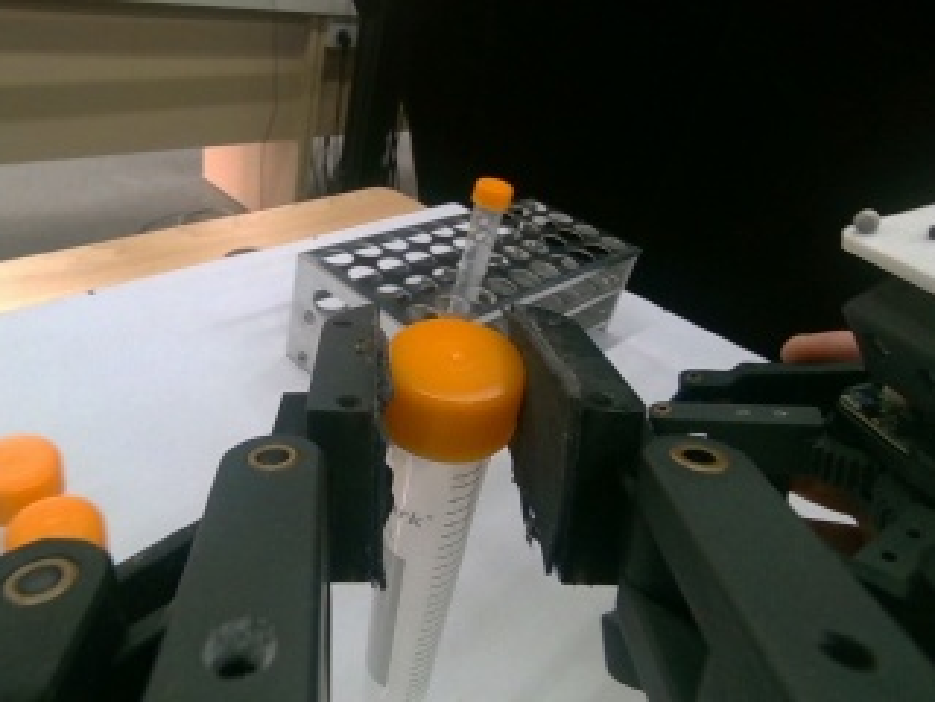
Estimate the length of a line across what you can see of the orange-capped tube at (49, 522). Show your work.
Real span ≈ 1.9 cm
Opposite edges: (10, 522), (103, 522)
Apparent span = 103 − 10 = 93 px
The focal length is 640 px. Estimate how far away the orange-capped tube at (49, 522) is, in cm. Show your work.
Depth = focal length × real span / apparent span = 640 × 1.9 / 93 = 13.1 cm
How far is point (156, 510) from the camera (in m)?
0.296
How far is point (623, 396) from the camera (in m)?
0.079
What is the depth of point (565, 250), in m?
0.440
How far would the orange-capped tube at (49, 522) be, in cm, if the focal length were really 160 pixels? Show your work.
Depth = focal length × real span / apparent span = 160 × 1.9 / 93 = 3.3 cm
